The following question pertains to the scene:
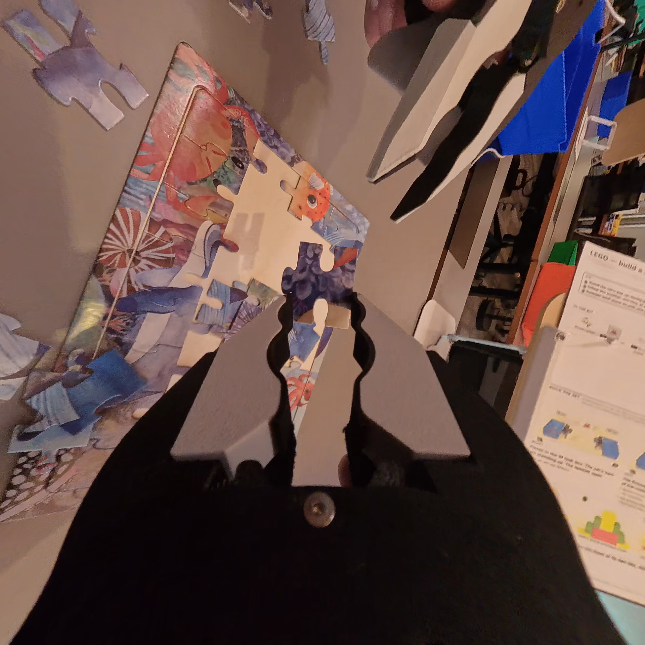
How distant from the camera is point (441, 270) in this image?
0.474 meters

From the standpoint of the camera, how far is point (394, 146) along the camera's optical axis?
0.425ft

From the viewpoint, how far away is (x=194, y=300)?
20.1cm

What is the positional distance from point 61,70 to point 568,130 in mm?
708

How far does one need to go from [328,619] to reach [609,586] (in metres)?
0.574

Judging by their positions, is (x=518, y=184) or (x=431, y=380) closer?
(x=431, y=380)

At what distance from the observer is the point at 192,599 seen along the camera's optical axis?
40mm

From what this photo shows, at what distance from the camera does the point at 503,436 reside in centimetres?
6.7

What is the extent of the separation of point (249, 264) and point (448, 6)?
0.598 feet

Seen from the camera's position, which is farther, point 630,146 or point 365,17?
point 630,146

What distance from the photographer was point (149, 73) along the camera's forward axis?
0.159m

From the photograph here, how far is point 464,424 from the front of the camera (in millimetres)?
69

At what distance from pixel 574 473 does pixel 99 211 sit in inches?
22.54

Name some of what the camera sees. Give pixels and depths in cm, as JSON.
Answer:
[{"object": "crab", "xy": [195, 139], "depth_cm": 18.1}]

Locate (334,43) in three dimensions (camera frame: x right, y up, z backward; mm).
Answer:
(11, 245, -237)

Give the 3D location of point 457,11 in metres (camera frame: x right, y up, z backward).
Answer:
(0.054, 0.125, -0.109)

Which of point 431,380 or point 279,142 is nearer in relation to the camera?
point 431,380

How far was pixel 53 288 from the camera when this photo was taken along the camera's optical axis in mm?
149
